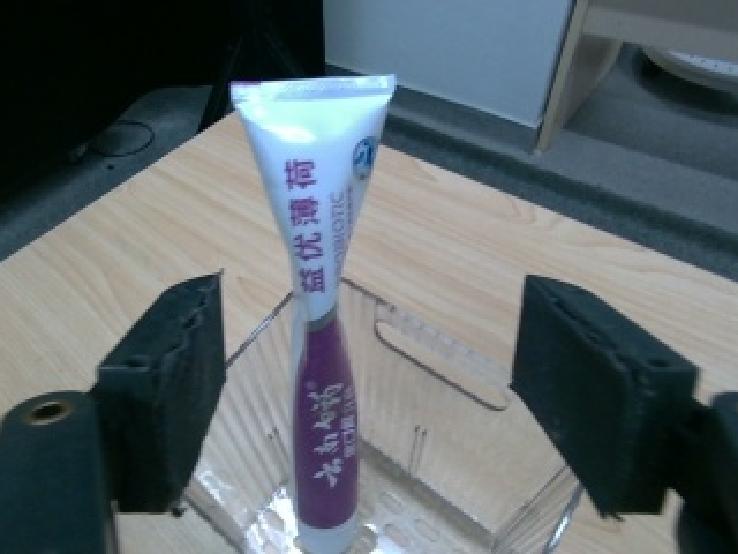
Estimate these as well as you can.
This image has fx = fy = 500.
**Question:** Point column 718, row 181 is how far from the camera? Answer in a sentence.
**Answer:** The camera is 1.30 m from point column 718, row 181.

**Question:** How much distance separates the camera from point column 716, row 98? Answer in a sentence.
**Answer:** Its depth is about 1.55 m.

**Question:** Could you work out the distance between point column 70, row 208 and point column 716, row 98? Tell me briefly.
**Answer:** Estimated: 1.89 m.

**Question:** Give the depth of point column 70, row 208 relative to the camera. Tell me briefly.
**Answer:** Estimated at 1.34 m.

**Question:** i need the depth for point column 676, row 118
Tell me briefly.
**Answer:** Estimated at 1.48 m.

**Question:** If I'm looking through this camera, how far away is point column 383, row 61? Tell me briefly.
**Answer:** About 1.50 m from the camera.

**Question:** In terms of distance from the camera, does point column 513, row 65 exceed point column 536, row 331?
**Answer:** Yes

